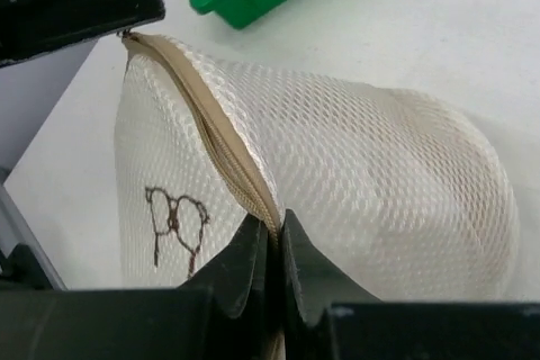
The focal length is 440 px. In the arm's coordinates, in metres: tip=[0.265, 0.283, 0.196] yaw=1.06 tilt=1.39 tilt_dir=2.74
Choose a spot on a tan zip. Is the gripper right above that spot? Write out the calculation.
Tan zip: at (235, 164)
Spot straight below the gripper: (273, 211)
Offset right in the image ≈ 0.000 m
Offset up in the image ≈ 0.008 m
Image right, in the arm's axes = (cos(yaw), sin(yaw)) = (cos(1.06), sin(1.06)) = (0.489, 0.872)
Image up, in the arm's axes = (-sin(yaw), cos(yaw)) = (-0.872, 0.489)
Move = offset right · image right + offset up · image up = 0.000 · (0.489, 0.872) + 0.008 · (-0.872, 0.489) = (-0.007, 0.004) m
Target = tip + move = (0.265, 0.283) + (-0.007, 0.004) = (0.258, 0.287) m
Distance to move = √((-0.007)² + 0.004²) = 0.008 m
Lined up (within 0.02 m)? 0.008 < 0.02, so yes
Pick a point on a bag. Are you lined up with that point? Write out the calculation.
Bag: at (424, 234)
Spot straight below the gripper: (273, 211)
Offset right in the image ≈ 0.032 m
Offset up in the image ≈ 0.006 m (as if seen from straight overhead; perspective puts the point's pixel below the landing spot)
Image right, in the arm's axes = (cos(yaw), sin(yaw)) = (cos(1.06), sin(1.06)) = (0.489, 0.872)
Image up, in the arm's axes = (-sin(yaw), cos(yaw)) = (-0.872, 0.489)
Move = offset right · image right + offset up · image up = 0.032 · (0.489, 0.872) + 0.006 · (-0.872, 0.489) = (0.010, 0.031) m
Target = tip + move = (0.265, 0.283) + (0.010, 0.031) = (0.275, 0.314) m
Distance to move = √(0.010² + 0.031²) = 0.033 m
Lined up (within 0.02 m)? 0.033 ≥ 0.02, so no
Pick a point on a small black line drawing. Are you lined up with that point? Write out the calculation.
Small black line drawing: at (152, 192)
Spot straight below the gripper: (273, 211)
Offset right in the image ≈ -0.066 m
Offset up in the image ≈ 0.022 m
Image right, in the arm's axes = (cos(yaw), sin(yaw)) = (cos(1.06), sin(1.06)) = (0.489, 0.872)
Image up, in the arm's axes = (-sin(yaw), cos(yaw)) = (-0.872, 0.489)
Move = offset right · image right + offset up · image up = -0.066 · (0.489, 0.872) + 0.022 · (-0.872, 0.489) = (-0.051, -0.047) m
Target = tip + move = (0.265, 0.283) + (-0.051, -0.047) = (0.214, 0.236) m
Distance to move = √((-0.051)² + (-0.047)²) = 0.069 m
Lined up (within 0.02 m)? 0.069 ≥ 0.02, so no
